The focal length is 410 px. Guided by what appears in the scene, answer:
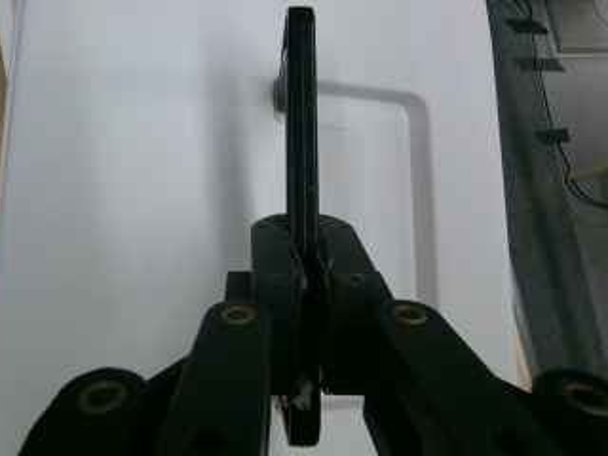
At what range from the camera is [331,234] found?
0.099 m

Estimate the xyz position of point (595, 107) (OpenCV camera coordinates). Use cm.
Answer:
(98.4, -41.0, 149.1)

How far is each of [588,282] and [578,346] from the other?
0.204 metres

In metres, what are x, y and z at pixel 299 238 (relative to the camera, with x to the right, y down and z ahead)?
(-0.001, 0.002, 0.096)

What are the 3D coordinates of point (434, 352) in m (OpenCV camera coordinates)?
(0.020, 0.019, 0.065)

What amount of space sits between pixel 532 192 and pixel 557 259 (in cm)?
21.4

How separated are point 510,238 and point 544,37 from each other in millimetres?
718

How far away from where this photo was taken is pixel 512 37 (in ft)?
4.560

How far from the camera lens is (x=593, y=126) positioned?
147.5cm

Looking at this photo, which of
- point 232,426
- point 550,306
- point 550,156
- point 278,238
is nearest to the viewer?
point 232,426

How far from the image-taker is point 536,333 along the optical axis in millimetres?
1249

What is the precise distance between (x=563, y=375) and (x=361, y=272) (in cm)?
3.5

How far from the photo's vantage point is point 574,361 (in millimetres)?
1287

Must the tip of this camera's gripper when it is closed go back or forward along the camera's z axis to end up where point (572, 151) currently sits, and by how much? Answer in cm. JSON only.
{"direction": "forward", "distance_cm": 130.8}

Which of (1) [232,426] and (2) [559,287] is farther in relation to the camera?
(2) [559,287]

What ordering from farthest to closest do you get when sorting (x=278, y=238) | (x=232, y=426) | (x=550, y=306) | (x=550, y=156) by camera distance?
1. (x=550, y=156)
2. (x=550, y=306)
3. (x=278, y=238)
4. (x=232, y=426)

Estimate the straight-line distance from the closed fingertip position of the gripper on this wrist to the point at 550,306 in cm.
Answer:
139.4

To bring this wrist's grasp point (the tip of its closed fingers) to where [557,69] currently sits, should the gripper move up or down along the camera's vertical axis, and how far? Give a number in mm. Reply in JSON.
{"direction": "up", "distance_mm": 535}

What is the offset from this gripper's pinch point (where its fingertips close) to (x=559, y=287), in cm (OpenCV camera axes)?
(76.4, 17.3, 119.7)

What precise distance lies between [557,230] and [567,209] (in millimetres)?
85

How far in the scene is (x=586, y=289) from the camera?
4.424 feet

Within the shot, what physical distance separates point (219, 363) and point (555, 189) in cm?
153.5

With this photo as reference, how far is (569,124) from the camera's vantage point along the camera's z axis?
143.1cm

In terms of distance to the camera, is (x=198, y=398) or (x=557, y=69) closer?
(x=198, y=398)

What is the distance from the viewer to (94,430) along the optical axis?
1.93 inches

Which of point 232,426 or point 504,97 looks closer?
point 232,426

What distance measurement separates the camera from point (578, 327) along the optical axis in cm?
131.4
